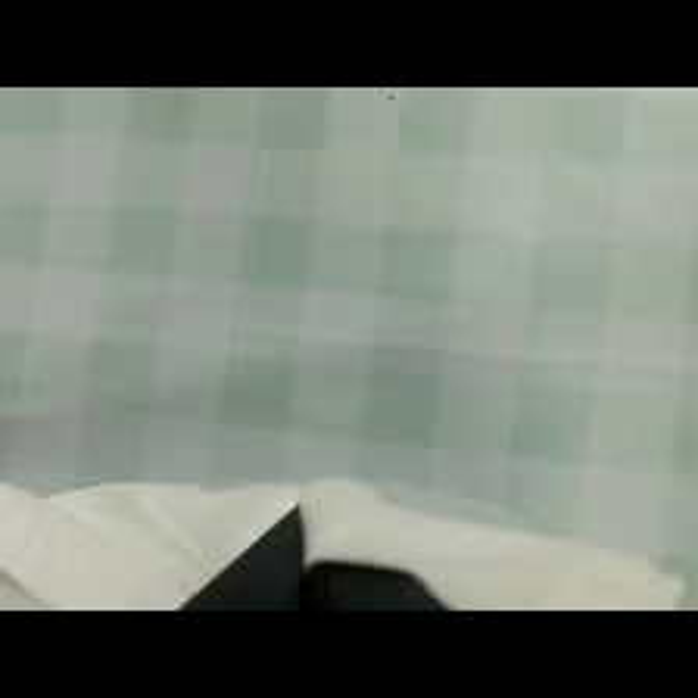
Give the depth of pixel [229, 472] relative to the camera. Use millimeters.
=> 387 millimeters
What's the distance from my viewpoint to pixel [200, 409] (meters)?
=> 0.393 meters
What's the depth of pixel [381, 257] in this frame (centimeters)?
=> 39.0 centimeters
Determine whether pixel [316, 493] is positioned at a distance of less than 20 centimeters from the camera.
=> no
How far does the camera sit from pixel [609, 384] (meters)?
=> 0.365 meters
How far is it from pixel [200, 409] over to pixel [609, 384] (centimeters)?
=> 21.5 centimeters
